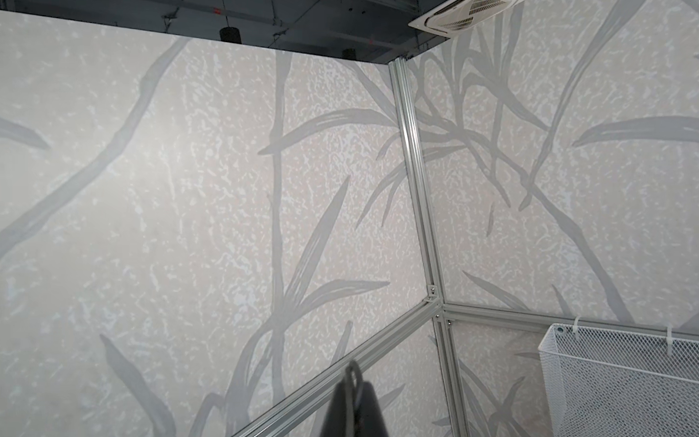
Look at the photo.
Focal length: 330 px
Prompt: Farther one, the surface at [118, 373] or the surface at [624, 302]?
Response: the surface at [624, 302]

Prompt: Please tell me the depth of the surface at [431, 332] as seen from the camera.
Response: about 83.7 centimetres

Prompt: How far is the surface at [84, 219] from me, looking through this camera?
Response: about 39.1 centimetres

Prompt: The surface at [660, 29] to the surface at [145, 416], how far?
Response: about 87.1 centimetres

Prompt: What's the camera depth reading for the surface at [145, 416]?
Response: about 42.5 centimetres

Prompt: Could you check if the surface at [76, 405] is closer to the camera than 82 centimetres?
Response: yes

